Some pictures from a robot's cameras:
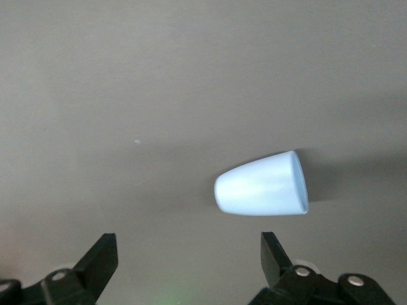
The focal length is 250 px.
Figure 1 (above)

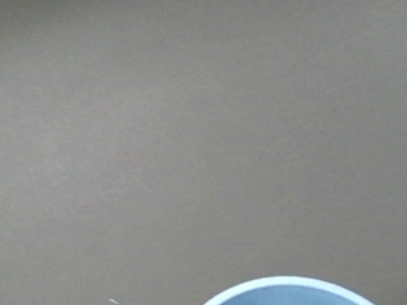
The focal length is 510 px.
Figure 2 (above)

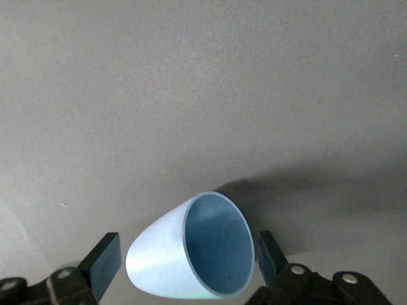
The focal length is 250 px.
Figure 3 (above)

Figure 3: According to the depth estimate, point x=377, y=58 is 15 cm from the camera.
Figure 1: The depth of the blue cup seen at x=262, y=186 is 29 cm.
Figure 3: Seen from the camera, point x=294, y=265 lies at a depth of 11 cm.
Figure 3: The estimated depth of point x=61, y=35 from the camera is 24 cm.
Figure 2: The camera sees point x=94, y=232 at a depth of 48 cm.
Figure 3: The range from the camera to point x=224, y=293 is 17 cm.
